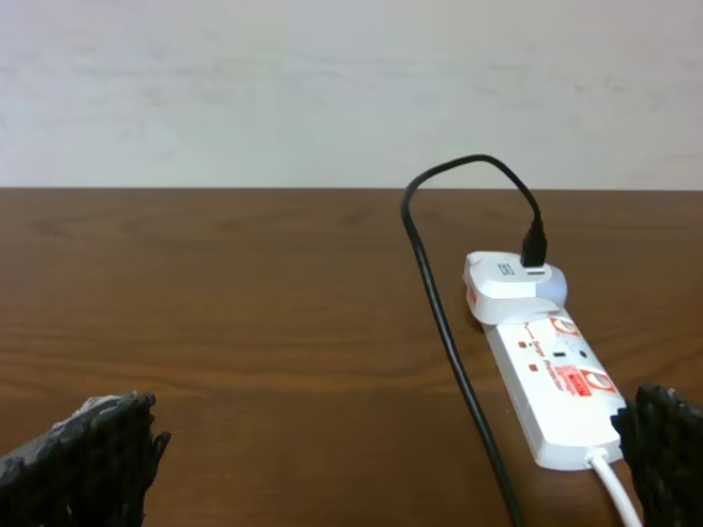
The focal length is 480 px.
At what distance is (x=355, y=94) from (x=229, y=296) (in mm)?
293

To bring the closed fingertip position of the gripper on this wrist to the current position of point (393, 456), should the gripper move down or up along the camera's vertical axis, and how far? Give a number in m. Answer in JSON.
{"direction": "down", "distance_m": 0.078}

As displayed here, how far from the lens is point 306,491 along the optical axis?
0.850 ft

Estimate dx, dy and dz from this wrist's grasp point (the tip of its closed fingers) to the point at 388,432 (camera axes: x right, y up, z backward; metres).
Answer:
(0.018, -0.069, -0.196)

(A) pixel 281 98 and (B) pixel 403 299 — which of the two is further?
(A) pixel 281 98

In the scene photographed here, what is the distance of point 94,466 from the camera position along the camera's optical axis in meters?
0.081

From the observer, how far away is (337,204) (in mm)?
571

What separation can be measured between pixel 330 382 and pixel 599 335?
21.9 centimetres

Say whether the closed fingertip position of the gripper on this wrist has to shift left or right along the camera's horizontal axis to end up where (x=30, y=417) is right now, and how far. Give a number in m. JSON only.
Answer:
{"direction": "left", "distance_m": 0.205}

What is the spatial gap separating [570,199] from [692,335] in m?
0.269

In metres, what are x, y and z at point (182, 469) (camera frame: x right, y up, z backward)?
(-0.095, -0.116, -0.272)

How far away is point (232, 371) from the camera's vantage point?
13.31 inches

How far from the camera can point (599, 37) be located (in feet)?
1.731

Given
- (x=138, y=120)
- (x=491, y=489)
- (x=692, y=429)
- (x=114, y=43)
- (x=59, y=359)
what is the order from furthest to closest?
(x=138, y=120)
(x=114, y=43)
(x=59, y=359)
(x=491, y=489)
(x=692, y=429)

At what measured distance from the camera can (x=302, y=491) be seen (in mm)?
259

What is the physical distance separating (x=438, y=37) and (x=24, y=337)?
1.615 ft

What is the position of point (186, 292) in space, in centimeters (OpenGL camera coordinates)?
(-14.2, -2.5, -41.9)

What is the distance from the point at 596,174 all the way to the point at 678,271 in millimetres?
205

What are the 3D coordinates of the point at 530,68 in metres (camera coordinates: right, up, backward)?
(0.212, 0.231, -0.546)

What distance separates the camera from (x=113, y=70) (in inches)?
21.55

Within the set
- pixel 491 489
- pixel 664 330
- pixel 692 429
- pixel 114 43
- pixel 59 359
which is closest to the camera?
pixel 692 429

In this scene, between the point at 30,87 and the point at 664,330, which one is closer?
the point at 664,330

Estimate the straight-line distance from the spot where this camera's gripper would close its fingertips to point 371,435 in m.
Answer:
0.207

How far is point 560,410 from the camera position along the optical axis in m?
0.274

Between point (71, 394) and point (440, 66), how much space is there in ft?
1.584

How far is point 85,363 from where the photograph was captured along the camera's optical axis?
34.7cm

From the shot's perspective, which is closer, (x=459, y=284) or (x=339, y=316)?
(x=339, y=316)
